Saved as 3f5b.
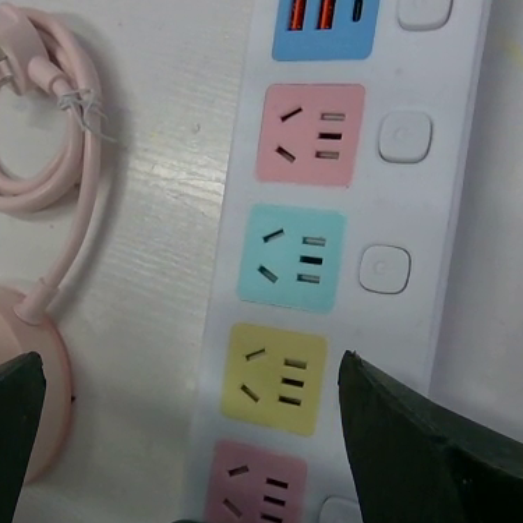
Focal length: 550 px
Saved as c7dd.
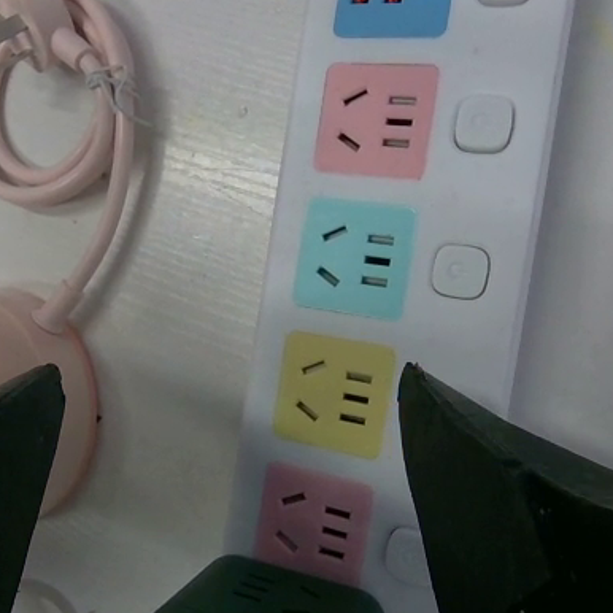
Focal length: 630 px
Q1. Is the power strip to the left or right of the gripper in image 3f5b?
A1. right

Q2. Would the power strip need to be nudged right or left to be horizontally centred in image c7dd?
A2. left

